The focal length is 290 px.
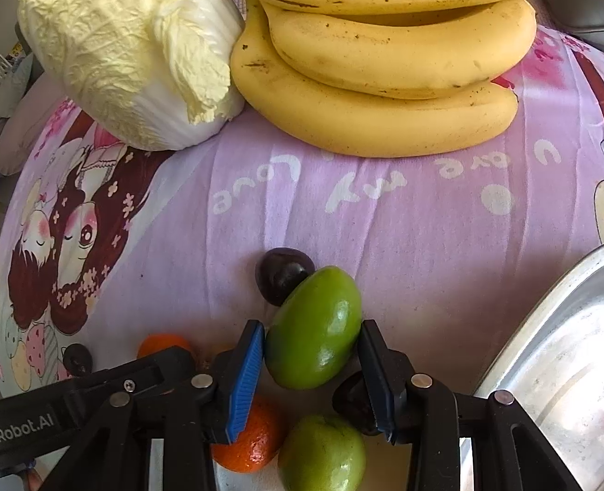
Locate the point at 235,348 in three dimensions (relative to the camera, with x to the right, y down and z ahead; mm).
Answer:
(-24, 37, 96)

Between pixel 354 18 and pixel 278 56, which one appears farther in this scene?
pixel 278 56

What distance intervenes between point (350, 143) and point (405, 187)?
36 millimetres

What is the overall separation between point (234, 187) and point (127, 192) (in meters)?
0.106

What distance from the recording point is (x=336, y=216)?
142 mm

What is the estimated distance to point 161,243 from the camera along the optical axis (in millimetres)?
166

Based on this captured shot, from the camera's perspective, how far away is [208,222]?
159 mm

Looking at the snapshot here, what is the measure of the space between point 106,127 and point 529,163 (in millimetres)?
252

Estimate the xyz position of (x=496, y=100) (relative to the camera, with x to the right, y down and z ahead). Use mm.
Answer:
(108, -82, 116)

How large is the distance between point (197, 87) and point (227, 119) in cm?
9.0

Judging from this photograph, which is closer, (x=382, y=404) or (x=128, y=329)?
(x=382, y=404)

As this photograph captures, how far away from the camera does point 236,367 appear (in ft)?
0.278

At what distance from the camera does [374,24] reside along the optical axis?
0.332ft

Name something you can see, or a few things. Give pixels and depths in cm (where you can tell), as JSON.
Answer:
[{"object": "napa cabbage", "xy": [127, 33]}, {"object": "cartoon-printed purple cloth", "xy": [418, 223], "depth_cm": 12.9}, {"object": "green oval fruit", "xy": [314, 329], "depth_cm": 10.3}, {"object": "metal tray", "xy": [580, 343]}, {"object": "dark cherry", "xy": [284, 274], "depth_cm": 12.5}]

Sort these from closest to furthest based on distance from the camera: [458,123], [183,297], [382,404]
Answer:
[382,404] → [458,123] → [183,297]

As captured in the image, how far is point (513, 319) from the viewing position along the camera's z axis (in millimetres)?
102

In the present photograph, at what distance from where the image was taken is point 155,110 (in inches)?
4.74

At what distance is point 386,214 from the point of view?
135 millimetres
